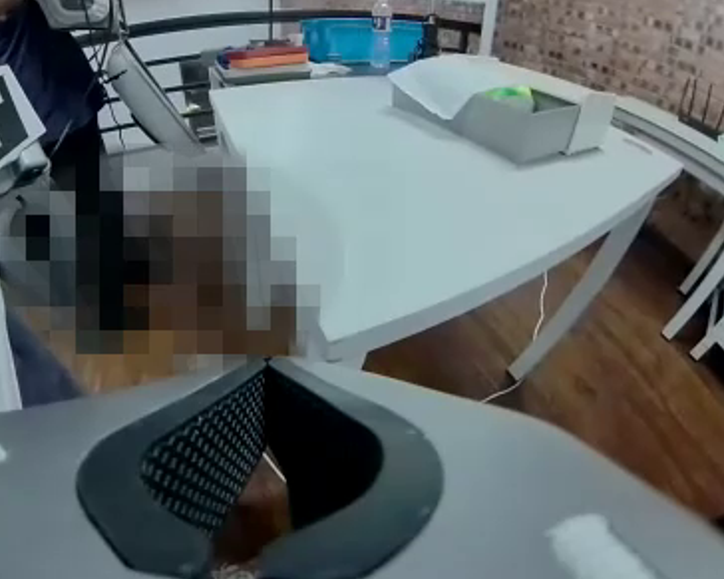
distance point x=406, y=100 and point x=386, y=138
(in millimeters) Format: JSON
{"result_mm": 137}

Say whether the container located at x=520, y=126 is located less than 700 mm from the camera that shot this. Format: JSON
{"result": true}

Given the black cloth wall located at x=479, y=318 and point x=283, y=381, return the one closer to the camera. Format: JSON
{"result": null}

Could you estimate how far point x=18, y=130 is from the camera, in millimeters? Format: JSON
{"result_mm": 94}

